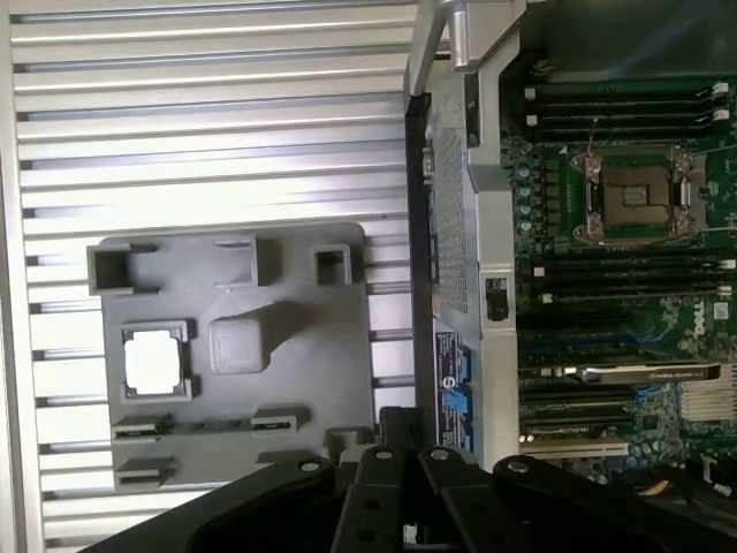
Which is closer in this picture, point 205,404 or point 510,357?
point 510,357

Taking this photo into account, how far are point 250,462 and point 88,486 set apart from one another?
142 mm

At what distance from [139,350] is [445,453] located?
314 mm

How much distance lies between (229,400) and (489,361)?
24.3 centimetres

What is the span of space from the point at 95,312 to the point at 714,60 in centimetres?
52.1

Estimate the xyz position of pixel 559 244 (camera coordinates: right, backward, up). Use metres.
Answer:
(0.152, -0.359, 0.029)

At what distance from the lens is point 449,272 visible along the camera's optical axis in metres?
0.273

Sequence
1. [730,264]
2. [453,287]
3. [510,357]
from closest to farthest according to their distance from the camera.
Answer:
[510,357] < [453,287] < [730,264]

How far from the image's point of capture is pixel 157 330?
1.174ft

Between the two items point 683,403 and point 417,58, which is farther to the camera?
point 683,403

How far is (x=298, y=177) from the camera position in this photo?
372 mm

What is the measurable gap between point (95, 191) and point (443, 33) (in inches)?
11.90

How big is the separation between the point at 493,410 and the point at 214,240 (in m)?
0.259

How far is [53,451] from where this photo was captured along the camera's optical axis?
1.233 ft

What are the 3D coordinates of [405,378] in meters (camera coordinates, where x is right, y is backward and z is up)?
(0.032, -0.376, -0.080)

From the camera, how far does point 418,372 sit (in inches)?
14.24

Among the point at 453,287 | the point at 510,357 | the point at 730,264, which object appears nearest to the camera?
the point at 510,357

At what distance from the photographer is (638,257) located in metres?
0.358

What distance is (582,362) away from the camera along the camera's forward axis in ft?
0.975

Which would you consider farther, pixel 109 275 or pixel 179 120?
pixel 179 120

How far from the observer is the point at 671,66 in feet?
1.113

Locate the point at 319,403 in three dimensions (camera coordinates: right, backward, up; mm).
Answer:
(-39, -370, -100)

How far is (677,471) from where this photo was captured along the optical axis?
1.155ft
